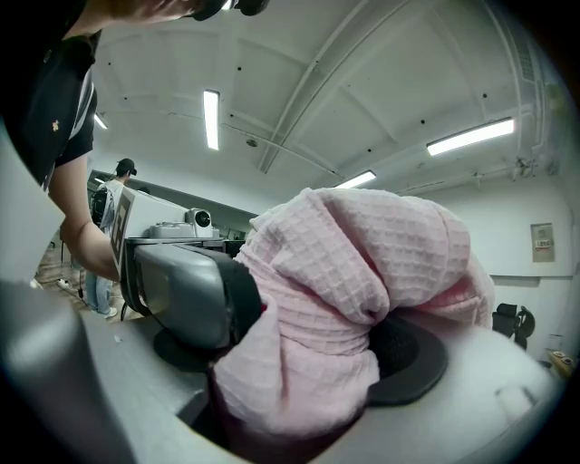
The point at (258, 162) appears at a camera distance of 3.3 m.
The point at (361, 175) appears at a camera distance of 2.0 m.
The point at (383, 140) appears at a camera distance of 1.7 m.
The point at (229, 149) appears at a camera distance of 2.9 m.
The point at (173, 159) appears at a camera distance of 2.5 m.
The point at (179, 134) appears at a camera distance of 2.2 m.
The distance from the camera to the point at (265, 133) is 2.4 m.
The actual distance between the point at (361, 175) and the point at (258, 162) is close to 2.5 m.
